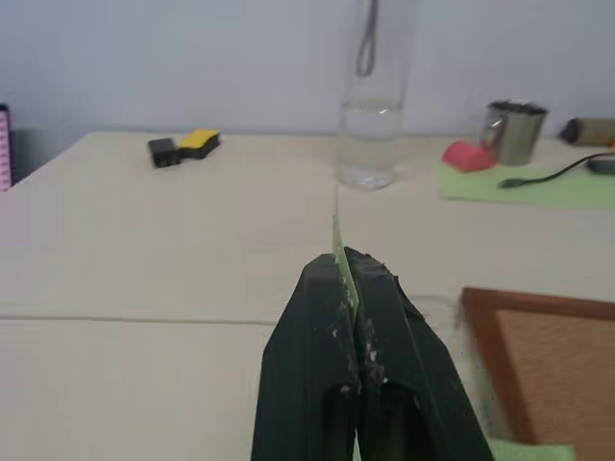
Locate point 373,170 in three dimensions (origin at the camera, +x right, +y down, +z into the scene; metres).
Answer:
(0.075, -0.073, 0.422)

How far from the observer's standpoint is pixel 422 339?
0.065 m

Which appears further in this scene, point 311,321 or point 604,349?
point 604,349

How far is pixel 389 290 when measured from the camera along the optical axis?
7.2cm

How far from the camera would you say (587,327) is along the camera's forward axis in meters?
0.245

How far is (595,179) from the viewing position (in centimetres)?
46.1

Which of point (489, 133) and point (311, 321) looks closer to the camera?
point (311, 321)

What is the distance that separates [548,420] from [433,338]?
0.582ft

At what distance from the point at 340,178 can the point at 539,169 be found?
0.874 feet

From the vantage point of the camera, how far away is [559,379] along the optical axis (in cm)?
21.1

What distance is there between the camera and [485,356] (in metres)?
0.216

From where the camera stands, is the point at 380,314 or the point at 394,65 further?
the point at 394,65

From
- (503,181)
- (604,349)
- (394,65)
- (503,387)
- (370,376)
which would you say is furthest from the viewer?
(503,181)

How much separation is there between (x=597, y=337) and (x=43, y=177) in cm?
56.5

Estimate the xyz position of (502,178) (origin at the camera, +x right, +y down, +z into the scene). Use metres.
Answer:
(0.241, -0.070, 0.458)

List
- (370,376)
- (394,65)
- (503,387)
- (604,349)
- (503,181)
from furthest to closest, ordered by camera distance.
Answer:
(503,181) > (394,65) > (604,349) > (503,387) > (370,376)

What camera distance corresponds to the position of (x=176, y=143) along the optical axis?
1.742 feet

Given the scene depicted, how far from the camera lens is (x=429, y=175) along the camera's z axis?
0.465 m

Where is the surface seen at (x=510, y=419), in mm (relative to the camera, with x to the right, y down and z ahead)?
(102, 92, 185)

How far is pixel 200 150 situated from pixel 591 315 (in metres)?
0.440

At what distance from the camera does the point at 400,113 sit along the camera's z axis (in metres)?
0.398

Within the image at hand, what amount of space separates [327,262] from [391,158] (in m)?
0.366

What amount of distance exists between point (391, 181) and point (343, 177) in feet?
0.196
